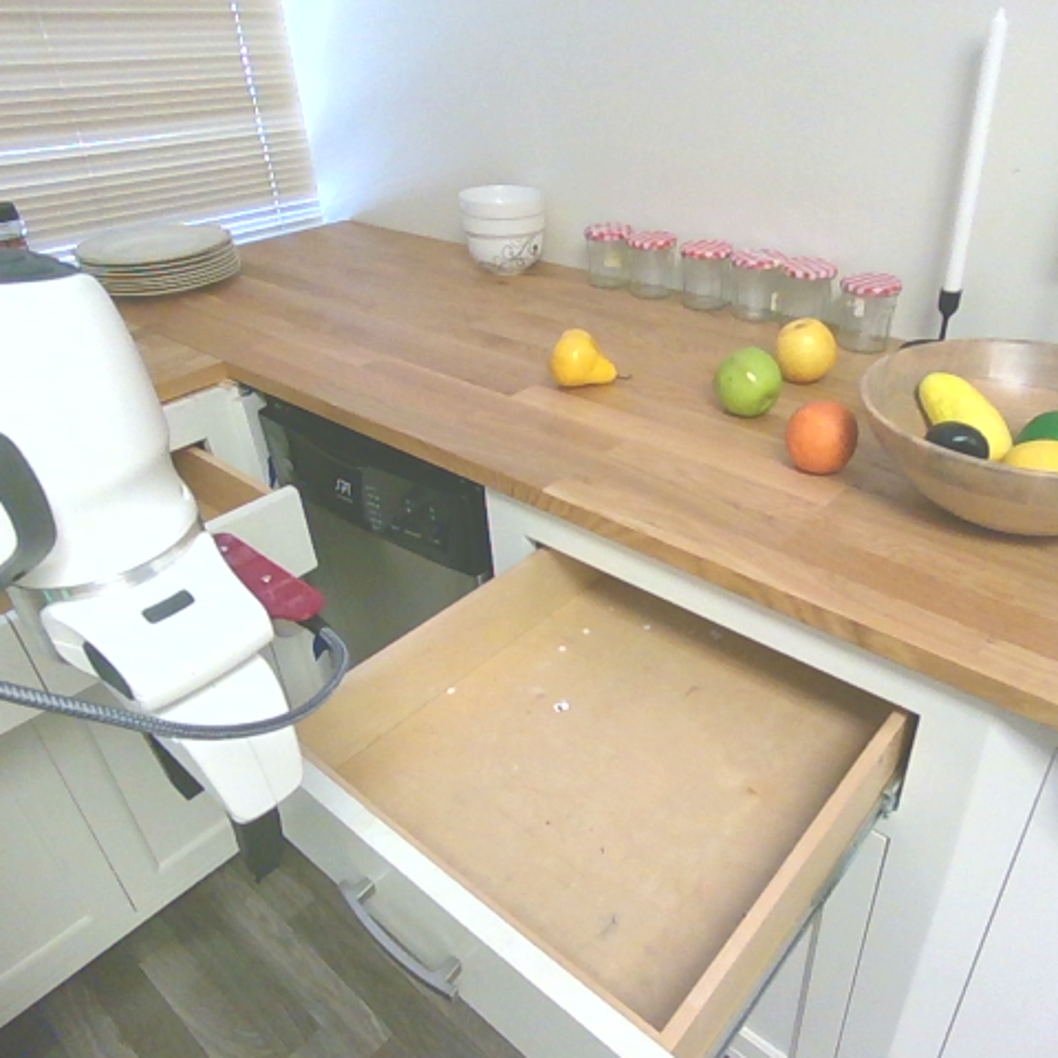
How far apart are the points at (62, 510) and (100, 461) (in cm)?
2.5
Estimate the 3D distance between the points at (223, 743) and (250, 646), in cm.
4.5
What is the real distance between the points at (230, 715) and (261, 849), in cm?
13.8
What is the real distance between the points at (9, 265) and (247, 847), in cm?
31.4
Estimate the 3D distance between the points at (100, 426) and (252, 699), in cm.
13.7
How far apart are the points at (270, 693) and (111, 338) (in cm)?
17.0
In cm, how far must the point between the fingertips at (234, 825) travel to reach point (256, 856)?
5.6
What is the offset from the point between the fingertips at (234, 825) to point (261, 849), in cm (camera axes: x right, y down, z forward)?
3.5, -0.2, -4.5
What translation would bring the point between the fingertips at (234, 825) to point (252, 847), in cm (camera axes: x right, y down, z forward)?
3.3, -0.6, -5.2
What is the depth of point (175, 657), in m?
0.371
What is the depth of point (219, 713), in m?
0.385
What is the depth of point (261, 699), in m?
0.397
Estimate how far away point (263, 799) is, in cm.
40.8
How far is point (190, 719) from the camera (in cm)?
37.8
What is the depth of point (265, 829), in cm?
47.6
